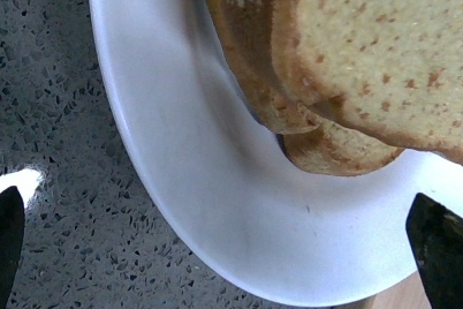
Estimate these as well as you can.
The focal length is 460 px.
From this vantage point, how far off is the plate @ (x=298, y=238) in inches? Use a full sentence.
The camera sees the plate @ (x=298, y=238) at a depth of 5.5 inches.
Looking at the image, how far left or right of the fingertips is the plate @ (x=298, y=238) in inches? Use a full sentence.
The TCP must translate sideways to align with the plate @ (x=298, y=238), by 1.2 inches right.
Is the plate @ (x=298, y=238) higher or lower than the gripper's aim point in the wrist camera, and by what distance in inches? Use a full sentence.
In gripper coordinates, the vertical delta from the gripper's pointing axis to the plate @ (x=298, y=238) is 1.2 inches down.
